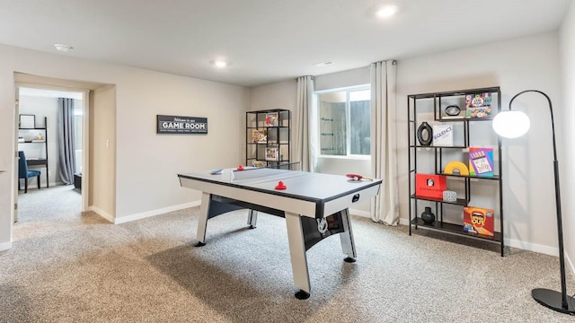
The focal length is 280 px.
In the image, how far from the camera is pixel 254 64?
3.99 meters

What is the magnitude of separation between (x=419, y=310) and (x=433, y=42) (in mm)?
2764

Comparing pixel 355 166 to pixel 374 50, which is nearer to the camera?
pixel 374 50

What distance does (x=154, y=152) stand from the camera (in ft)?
14.5

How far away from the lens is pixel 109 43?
3059mm

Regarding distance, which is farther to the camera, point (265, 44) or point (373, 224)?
point (373, 224)

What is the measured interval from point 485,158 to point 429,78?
1225mm

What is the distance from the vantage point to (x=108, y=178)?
426cm

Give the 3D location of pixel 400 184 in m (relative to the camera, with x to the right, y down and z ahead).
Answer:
(1.59, 0.32, 3.88)

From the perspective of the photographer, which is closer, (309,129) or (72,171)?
(309,129)

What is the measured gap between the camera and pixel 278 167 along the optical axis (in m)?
4.03

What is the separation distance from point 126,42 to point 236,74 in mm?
1807

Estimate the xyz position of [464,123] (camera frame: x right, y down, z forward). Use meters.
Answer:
(2.12, -0.46, 3.30)

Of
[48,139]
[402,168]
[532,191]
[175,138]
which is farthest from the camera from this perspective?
[48,139]

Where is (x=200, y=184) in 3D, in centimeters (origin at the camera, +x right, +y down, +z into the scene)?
(-95, 25, 303)

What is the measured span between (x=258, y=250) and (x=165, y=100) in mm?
2974

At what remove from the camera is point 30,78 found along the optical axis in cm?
345

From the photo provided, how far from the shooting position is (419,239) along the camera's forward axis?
3.31 m

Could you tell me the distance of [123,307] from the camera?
2.01 metres

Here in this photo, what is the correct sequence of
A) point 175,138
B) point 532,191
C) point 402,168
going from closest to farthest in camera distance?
point 532,191
point 402,168
point 175,138

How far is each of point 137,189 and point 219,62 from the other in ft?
7.58

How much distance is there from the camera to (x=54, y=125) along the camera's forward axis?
6844mm

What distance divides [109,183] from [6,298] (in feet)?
7.59
